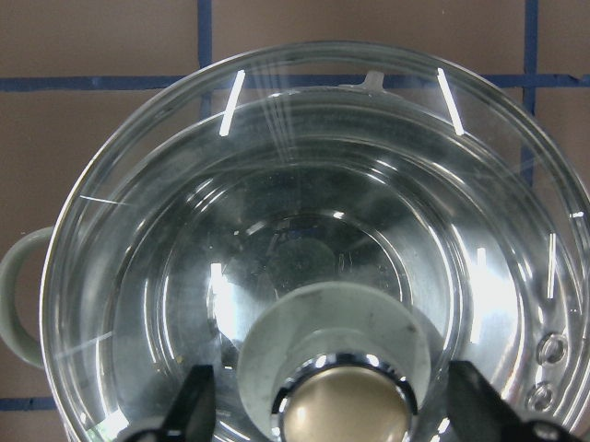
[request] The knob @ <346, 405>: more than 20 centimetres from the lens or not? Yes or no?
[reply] No.
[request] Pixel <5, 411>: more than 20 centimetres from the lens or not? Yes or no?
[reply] Yes.
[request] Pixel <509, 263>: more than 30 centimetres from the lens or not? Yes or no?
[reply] No.
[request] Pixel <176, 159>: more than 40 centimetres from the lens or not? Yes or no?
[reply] No.
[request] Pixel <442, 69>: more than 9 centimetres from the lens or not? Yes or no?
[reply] Yes.
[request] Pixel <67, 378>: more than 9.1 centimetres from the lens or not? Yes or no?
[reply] Yes.
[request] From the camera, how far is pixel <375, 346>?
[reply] ~13.6 centimetres.
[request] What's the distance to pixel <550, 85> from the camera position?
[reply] ~32.1 centimetres.
